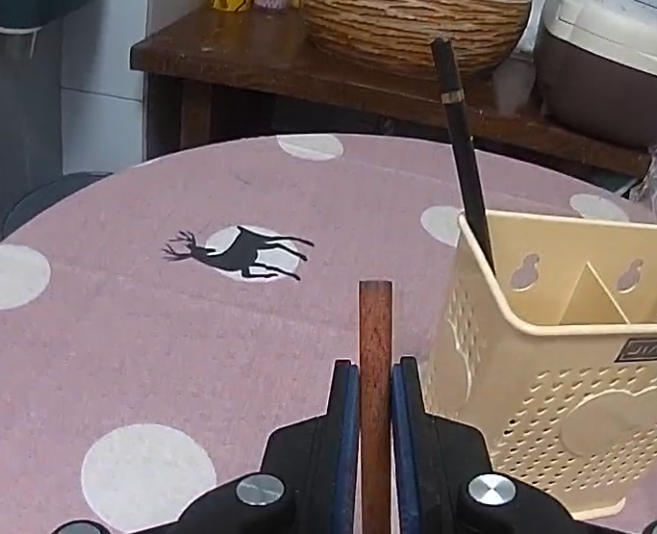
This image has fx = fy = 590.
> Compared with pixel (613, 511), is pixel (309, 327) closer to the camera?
no
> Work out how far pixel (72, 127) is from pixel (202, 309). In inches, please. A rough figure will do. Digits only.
30
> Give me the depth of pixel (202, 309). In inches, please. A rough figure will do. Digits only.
15
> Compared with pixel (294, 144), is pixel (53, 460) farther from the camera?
no
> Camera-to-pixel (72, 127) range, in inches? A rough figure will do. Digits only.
38
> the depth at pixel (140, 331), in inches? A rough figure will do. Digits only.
14
